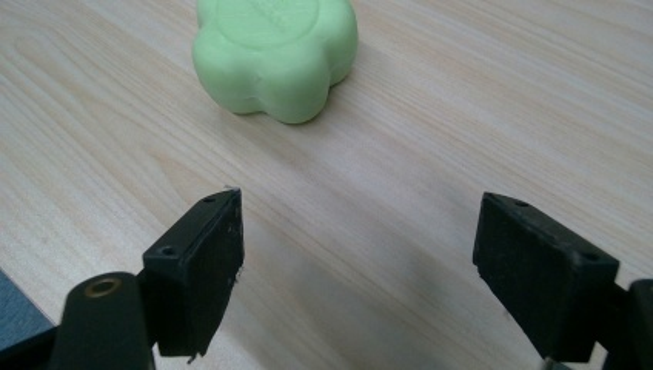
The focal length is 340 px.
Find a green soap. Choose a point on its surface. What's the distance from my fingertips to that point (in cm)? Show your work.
Where the fingertips would meet: at (352, 204), depth ≈ 11.2 cm
Green soap: at (274, 47), depth ≈ 11.7 cm
Ahead = object depth − fingertip depth = 11.7 − 11.2 = 0.5 cm
Right of the fingertips ≈ -2.7 cm
Down from the fingertips ≈ -5.5 cm
Total distance = √(ahead² + right² + down²) = √(0.5² + (-2.7)² + (-5.5)²) = 6.1 cm
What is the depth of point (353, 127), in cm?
14.5
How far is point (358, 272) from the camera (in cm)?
12.5
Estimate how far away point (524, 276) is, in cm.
7.5
